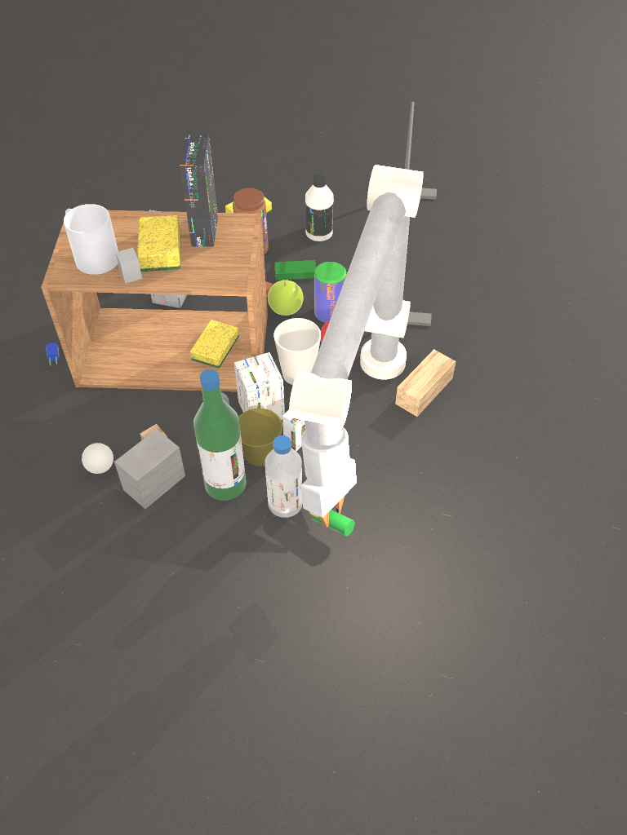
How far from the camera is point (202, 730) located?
127.8cm

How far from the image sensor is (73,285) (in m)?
1.49

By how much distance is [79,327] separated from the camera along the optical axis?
1.68 metres

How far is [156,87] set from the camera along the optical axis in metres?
2.38

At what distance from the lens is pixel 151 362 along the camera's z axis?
172.7 centimetres

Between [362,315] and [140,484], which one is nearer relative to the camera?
[362,315]

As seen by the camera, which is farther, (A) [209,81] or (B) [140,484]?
(A) [209,81]

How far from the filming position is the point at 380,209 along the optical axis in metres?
1.30

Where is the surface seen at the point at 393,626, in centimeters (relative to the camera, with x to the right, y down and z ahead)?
(13.0, 34.3, 138.0)

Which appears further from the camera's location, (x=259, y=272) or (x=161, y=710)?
(x=259, y=272)

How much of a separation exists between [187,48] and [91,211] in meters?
1.26

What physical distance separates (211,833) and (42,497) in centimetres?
66.2

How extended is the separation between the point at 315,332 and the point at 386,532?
0.42 metres

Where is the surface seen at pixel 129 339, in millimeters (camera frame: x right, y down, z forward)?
(-386, -163, 1767)

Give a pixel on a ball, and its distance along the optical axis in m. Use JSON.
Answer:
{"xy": [97, 458], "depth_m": 1.528}

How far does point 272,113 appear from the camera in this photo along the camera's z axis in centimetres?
230.1

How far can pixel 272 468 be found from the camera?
4.619 feet

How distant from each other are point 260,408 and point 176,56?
143.1 centimetres

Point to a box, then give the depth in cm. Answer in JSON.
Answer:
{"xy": [260, 384], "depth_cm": 154.8}
